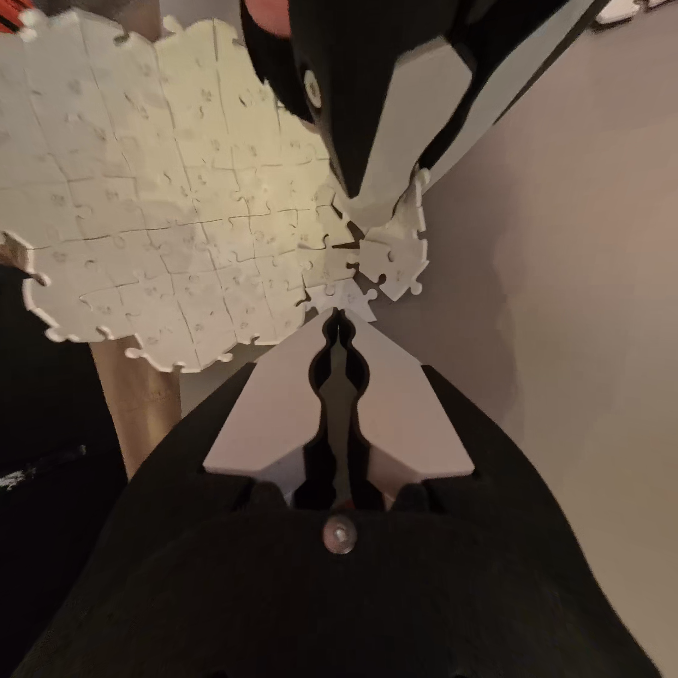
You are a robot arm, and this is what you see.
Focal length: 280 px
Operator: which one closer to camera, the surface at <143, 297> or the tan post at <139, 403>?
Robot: surface at <143, 297>
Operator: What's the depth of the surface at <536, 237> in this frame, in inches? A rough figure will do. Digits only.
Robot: 5
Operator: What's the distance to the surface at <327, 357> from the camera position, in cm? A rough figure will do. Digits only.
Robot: 10
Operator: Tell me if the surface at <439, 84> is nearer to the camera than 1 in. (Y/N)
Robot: N.
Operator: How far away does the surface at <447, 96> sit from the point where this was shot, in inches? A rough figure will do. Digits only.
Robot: 3
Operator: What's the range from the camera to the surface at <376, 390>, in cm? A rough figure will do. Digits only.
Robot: 9
